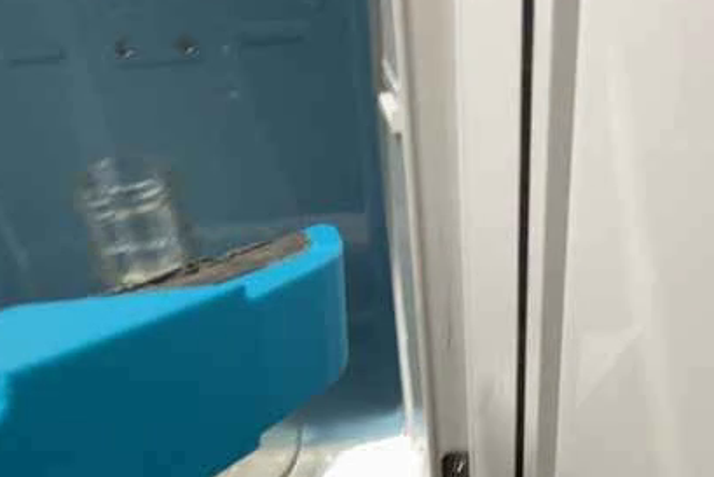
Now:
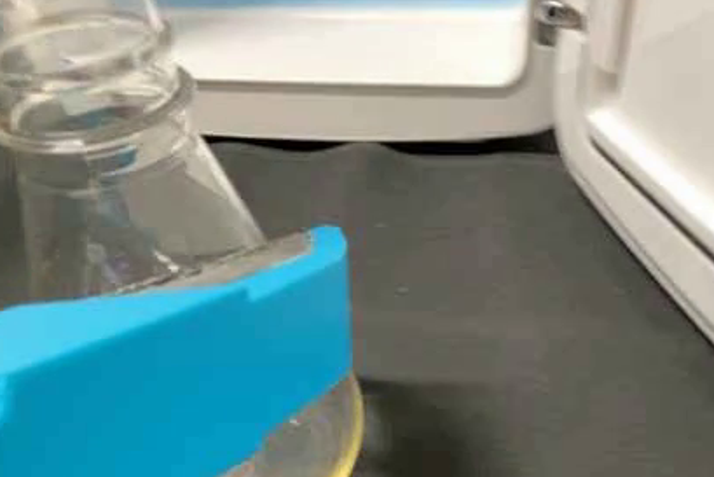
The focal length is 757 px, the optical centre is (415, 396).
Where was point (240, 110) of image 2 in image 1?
out of view
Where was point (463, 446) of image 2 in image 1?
out of view
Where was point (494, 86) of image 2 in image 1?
out of view
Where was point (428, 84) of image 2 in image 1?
out of view
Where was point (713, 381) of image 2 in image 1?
out of view
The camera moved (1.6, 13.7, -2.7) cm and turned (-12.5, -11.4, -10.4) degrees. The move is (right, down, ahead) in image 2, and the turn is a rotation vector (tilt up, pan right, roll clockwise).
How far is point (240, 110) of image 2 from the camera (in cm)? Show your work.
Match in image 1: out of view, so can't triangulate
Depth by eye ≈ 35.3 cm
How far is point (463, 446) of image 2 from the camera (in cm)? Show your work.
Match in image 1: out of view, so can't triangulate
Depth by eye ≈ 22.2 cm
